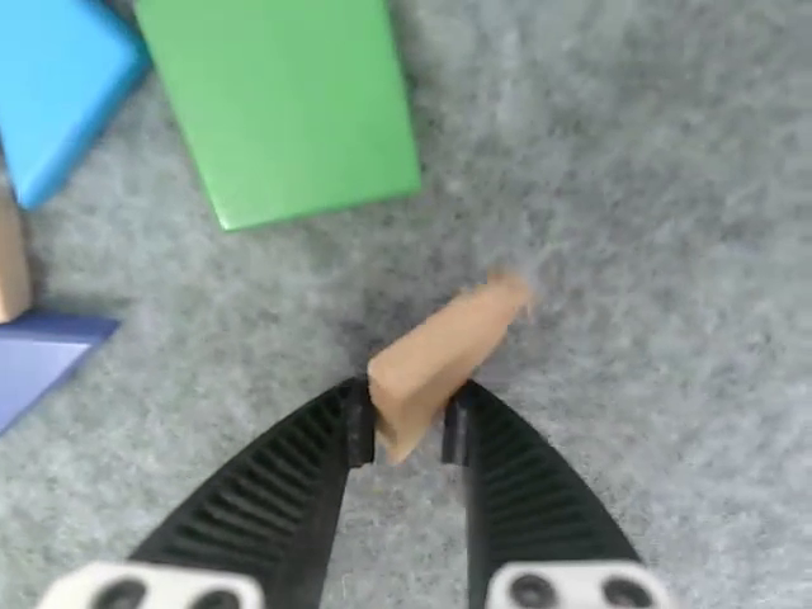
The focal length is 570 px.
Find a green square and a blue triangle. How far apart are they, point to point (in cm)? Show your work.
Green square: at (286, 88), depth ~ 9.3 cm
Blue triangle: at (43, 345), depth ~ 10.9 cm
Difference across the image ~ 6.5 cm
Depth difference = 10.9 - 9.3 = 1.6 cm
Straight-line distance = sqrt(difference across the image**2 + depth difference**2) = sqrt(6.5**2 + 1.6**2) = 6.7 cm
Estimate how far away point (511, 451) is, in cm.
10.2
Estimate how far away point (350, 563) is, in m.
0.140
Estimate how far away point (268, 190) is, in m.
0.099
